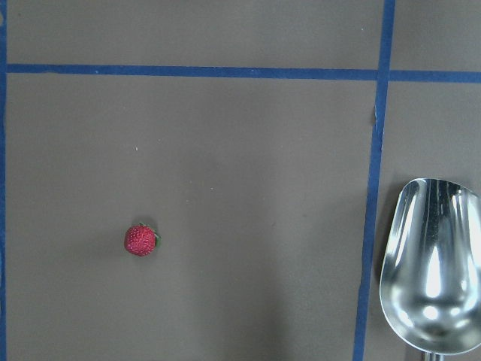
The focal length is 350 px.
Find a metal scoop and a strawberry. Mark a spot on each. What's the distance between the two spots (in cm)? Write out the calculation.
Metal scoop: pixel (430, 287), depth ≈ 31.5 cm
Strawberry: pixel (140, 241), depth ≈ 34.8 cm
Difference in the image plane ≈ 27.4 cm
Depth difference = 34.8 − 31.5 = 3.3 cm
Straight-line distance = √(difference in the image plane² + depth difference²) = √(27.4² + 3.3²) = 27.6 cm
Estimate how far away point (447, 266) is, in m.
0.313
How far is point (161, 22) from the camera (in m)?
0.351
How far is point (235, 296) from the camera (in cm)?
36.3
